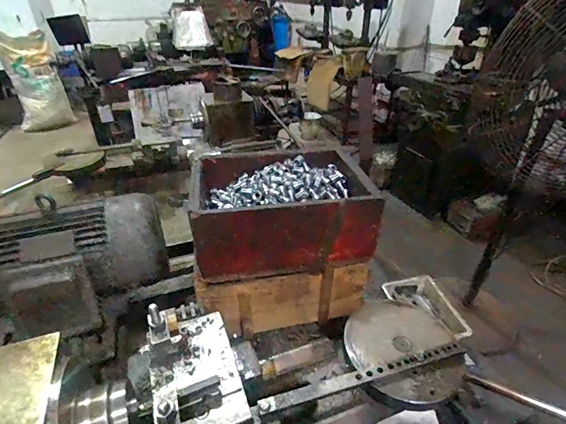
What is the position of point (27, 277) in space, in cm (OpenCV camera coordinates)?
(-41.2, 10.6, 56.0)

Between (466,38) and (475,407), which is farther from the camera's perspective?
(466,38)

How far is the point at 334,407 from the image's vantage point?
53.2 centimetres

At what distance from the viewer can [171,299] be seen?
35.90 inches

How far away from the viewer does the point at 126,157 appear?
4.155 feet

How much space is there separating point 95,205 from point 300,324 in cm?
49.1

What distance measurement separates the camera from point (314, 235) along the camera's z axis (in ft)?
2.115

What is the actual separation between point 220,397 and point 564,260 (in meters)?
2.487

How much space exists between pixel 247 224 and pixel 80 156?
0.910m

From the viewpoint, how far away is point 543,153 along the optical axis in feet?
5.108

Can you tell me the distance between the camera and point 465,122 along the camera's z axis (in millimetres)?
2117

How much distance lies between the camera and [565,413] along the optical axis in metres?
0.498

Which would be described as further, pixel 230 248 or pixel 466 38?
pixel 466 38

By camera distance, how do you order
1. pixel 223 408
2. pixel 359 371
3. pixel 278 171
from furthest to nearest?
pixel 278 171 > pixel 359 371 > pixel 223 408

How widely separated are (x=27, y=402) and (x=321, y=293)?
0.513 meters

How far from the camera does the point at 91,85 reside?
2.498 metres

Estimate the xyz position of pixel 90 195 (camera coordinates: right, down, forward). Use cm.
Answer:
(-70.5, -6.1, 126.8)

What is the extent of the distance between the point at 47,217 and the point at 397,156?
92.89 inches

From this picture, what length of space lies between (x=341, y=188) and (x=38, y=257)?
0.578m

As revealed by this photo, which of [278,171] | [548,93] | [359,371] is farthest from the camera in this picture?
[548,93]

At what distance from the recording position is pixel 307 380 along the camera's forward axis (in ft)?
1.868

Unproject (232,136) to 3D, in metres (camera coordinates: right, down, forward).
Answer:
(-0.188, -0.278, 1.286)

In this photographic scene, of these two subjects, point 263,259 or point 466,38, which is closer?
point 263,259
